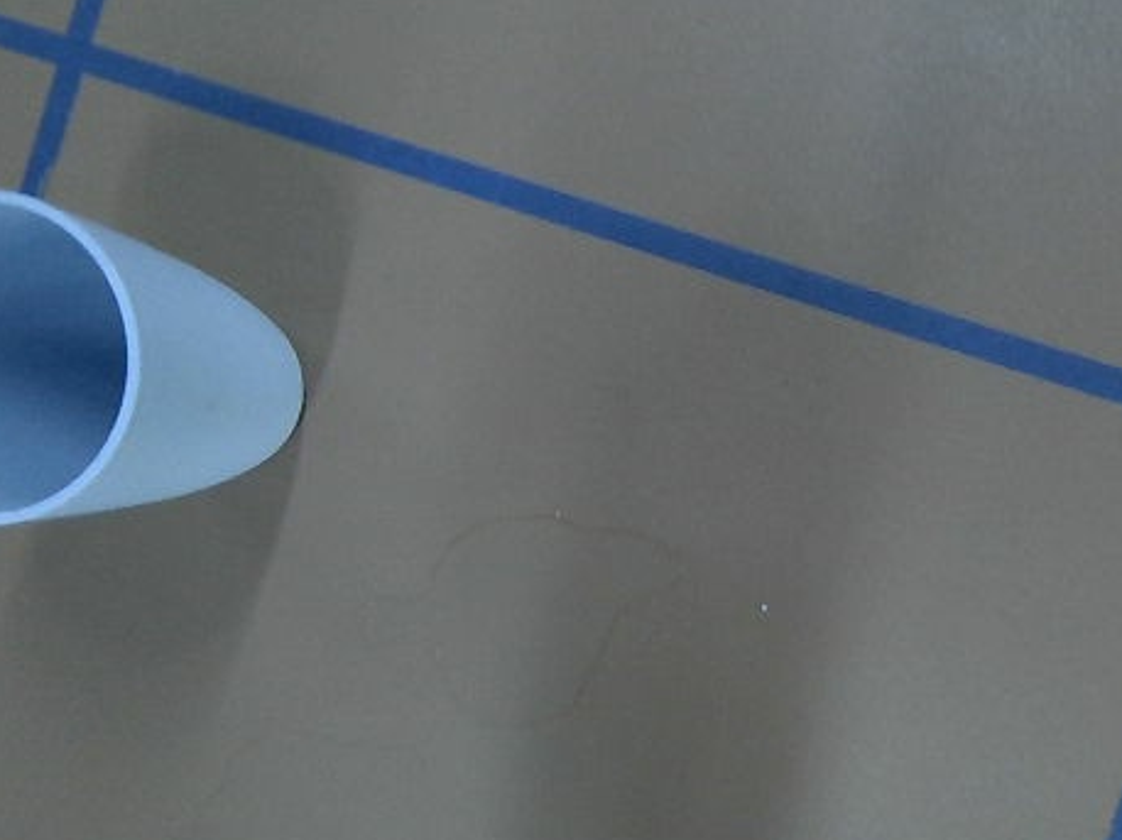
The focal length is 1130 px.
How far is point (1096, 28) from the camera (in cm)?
34.0
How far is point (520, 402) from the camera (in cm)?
36.2
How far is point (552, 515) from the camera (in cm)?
36.1
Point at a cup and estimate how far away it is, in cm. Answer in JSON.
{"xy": [62, 417], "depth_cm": 33.9}
